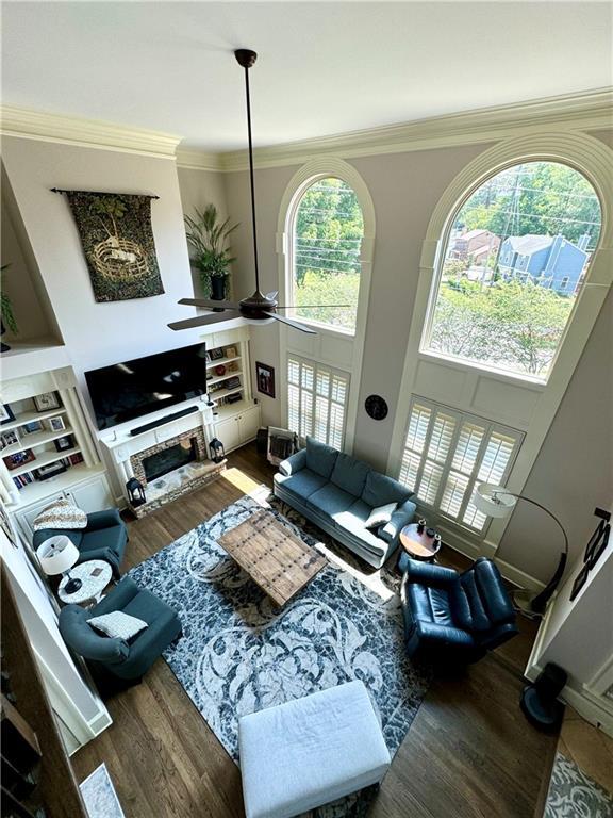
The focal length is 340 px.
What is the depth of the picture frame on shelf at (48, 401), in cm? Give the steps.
Edges: (35, 404), (60, 398)
Physical size ~ 32.4 cm
Apparent size = sqrt((60 - 35)**2 + (404 - 398)**2) = 26 px
Depth = focal length * physical size / apparent size = 340 * 32.4 / 26 = 423.7 cm
